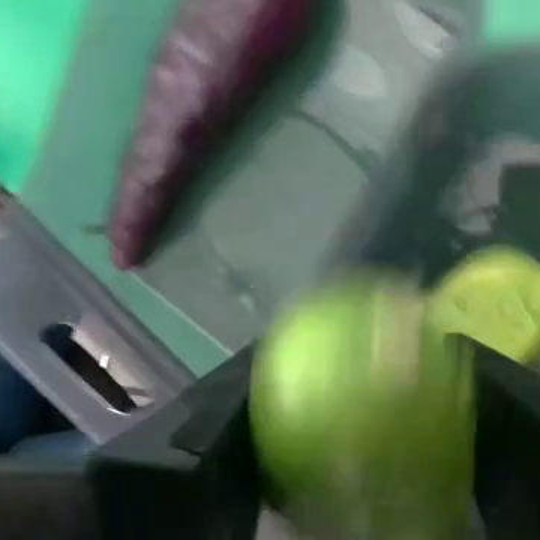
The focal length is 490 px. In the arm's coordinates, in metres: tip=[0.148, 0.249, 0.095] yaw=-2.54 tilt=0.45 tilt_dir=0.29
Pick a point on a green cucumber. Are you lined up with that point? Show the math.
Green cucumber: at (366, 404)
Where the gripper would land: (373, 351)
Offset right in the picture ≈ 0.010 m
Offset up in the picture ≈ 0.005 m, after correcting for the viewing angle (in raw pixels, the point is below the landing spot)
Picture right, in the arm's axes = (cos(yaw), sin(yaw)) = (cos(-2.54), sin(-2.54)) = (-0.824, -0.566)
Picture up, in the arm's axes = (-sin(yaw), cos(yaw)) = (0.566, -0.824)
Move = offset right × picture right + offset up × picture up = 0.010 × (-0.824, -0.566) + 0.005 × (0.566, -0.824) = (-0.005, -0.010) m
Target = tip + move = (0.148, 0.249) + (-0.005, -0.010) = (0.143, 0.239) m
Length of the move = √((-0.005)² + (-0.010)²) = 0.011 m
Lined up (within 0.02 m)? 0.011 < 0.02, so yes
